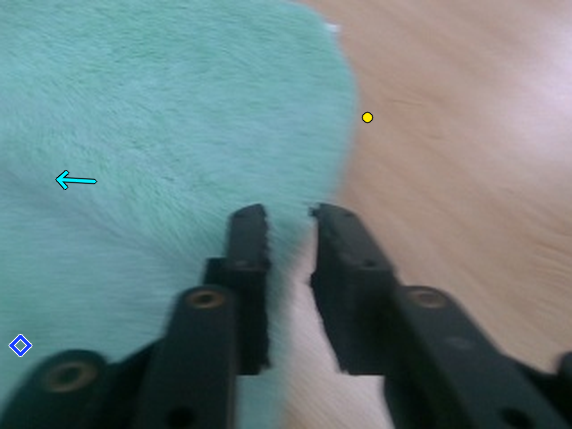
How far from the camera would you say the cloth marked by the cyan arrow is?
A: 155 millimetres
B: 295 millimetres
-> A
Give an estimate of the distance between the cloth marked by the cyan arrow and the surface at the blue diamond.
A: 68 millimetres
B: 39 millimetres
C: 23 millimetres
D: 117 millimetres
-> A
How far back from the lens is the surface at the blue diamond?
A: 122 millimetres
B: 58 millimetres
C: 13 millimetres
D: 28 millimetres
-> A
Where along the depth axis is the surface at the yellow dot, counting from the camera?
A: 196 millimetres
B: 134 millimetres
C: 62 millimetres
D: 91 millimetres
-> A
